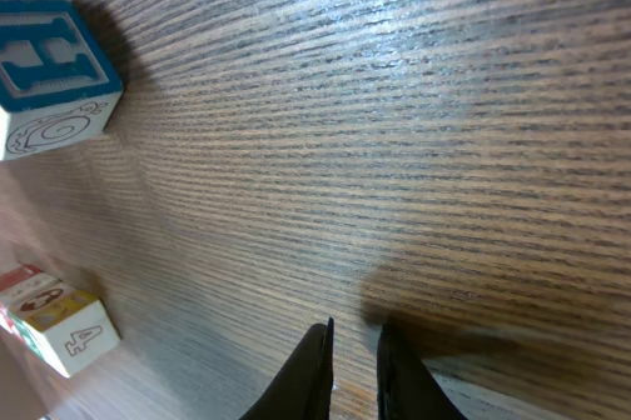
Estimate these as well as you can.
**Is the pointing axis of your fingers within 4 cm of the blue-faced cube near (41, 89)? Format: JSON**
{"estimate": false}

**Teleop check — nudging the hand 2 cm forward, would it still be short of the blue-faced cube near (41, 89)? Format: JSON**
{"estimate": true}

